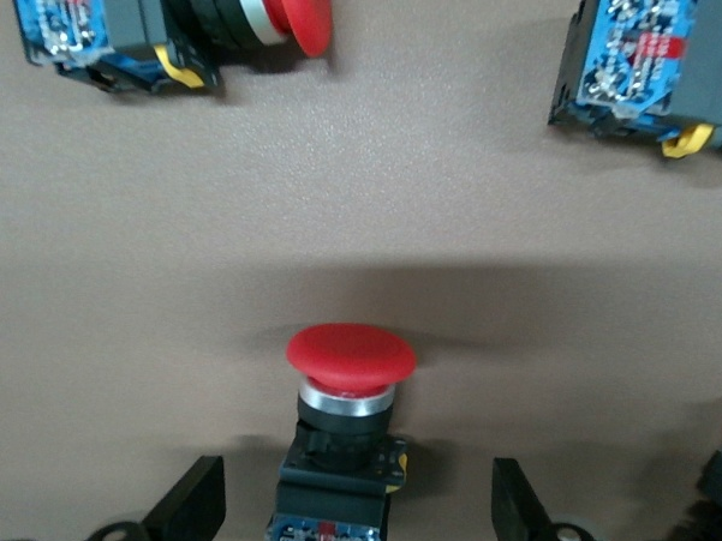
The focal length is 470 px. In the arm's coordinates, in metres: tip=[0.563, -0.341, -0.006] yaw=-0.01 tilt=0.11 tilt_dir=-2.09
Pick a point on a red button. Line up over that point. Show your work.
Red button: at (350, 409)
Where the gripper would land: (358, 468)
Gap right in the image ≈ 0.002 m
Gap up in the image ≈ 0.034 m
Image right, in the arm's axes = (cos(yaw), sin(yaw)) = (cos(-0.01), sin(-0.01)) = (1.000, -0.010)
Image up, in the arm's axes = (-sin(yaw), cos(yaw)) = (0.010, 1.000)
Move = gap right · image right + gap up · image up = 0.002 · (1.000, -0.010) + 0.034 · (0.010, 1.000) = (0.002, 0.034) m
Target = tip + move = (0.563, -0.341) + (0.002, 0.034) = (0.565, -0.307) m
Distance to move = √(0.002² + 0.034²) = 0.034 m
Lined up already (within 0.02 m)? 0.034 ≥ 0.02, so no
